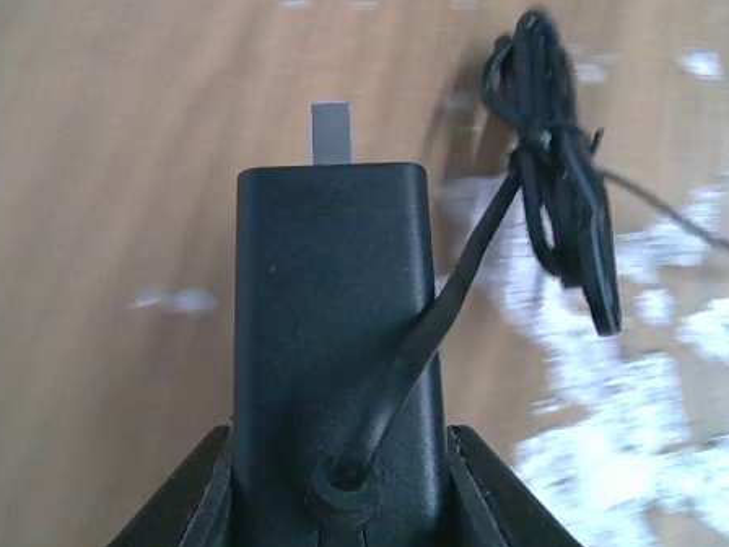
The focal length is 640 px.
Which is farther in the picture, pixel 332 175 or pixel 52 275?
pixel 52 275

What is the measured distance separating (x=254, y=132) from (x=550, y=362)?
3.48 inches

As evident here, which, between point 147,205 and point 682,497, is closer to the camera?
point 682,497

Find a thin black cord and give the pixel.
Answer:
(555,191)

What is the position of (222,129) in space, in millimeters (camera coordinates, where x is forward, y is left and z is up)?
(158, 36, 36)

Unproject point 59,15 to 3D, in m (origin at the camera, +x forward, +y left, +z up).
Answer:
(0.169, 0.085, 0.071)

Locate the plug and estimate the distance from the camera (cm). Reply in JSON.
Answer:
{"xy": [336, 345], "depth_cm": 7.9}

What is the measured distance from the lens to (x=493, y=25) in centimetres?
15.9

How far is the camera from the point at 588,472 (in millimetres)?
136

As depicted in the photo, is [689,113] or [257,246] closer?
[257,246]

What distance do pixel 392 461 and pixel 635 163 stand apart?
0.345 ft

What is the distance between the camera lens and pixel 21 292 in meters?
0.153

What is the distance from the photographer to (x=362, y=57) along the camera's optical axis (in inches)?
6.29

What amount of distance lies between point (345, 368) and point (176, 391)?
8.0 cm

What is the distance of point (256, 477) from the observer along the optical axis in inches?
2.88

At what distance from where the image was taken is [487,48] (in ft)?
0.519

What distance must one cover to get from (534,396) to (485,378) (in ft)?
0.036

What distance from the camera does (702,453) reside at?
0.444 ft

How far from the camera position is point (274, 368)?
78 mm
